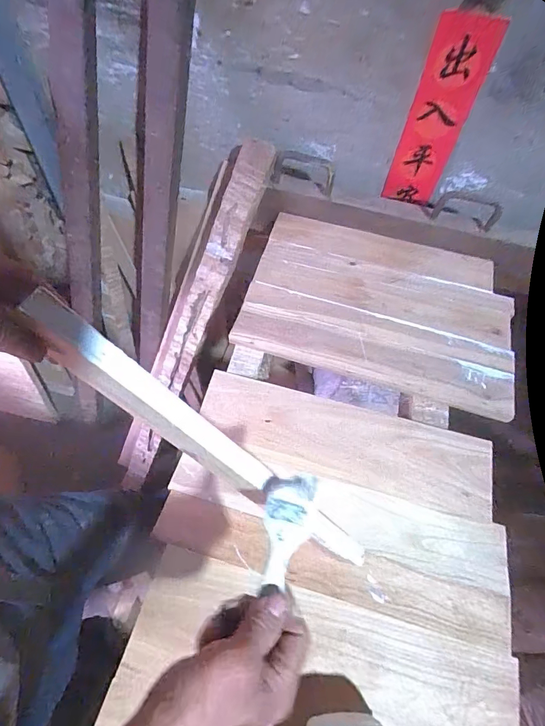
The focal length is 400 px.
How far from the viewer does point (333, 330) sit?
709mm

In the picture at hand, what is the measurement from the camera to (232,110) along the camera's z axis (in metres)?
0.810

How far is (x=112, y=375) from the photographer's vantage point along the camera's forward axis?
0.316 meters

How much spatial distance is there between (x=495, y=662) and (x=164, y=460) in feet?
2.872

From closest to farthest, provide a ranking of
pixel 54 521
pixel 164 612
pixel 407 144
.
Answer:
1. pixel 164 612
2. pixel 54 521
3. pixel 407 144

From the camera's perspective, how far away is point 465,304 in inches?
30.09

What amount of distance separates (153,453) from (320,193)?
2.574 ft

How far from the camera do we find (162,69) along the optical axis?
0.732 m

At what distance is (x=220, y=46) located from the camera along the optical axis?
2.373 feet

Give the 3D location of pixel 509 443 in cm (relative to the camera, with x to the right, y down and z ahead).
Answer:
(64.0, 21.7, 108.7)

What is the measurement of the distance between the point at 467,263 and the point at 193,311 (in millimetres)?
593

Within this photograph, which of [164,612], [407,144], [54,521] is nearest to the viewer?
[164,612]

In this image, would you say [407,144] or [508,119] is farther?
[407,144]

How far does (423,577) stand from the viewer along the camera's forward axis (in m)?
0.525

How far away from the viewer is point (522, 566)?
3.417 feet

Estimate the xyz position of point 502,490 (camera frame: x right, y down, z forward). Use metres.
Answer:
(0.628, 0.348, 1.102)

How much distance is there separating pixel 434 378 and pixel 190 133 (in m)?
0.725

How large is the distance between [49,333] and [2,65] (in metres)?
0.916

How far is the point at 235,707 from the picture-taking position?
261 mm

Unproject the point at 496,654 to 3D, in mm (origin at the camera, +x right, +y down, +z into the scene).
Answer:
(270, 352, 487)

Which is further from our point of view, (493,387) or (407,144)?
(407,144)

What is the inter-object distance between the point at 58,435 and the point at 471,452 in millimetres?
1295

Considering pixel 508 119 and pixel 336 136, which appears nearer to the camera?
pixel 508 119
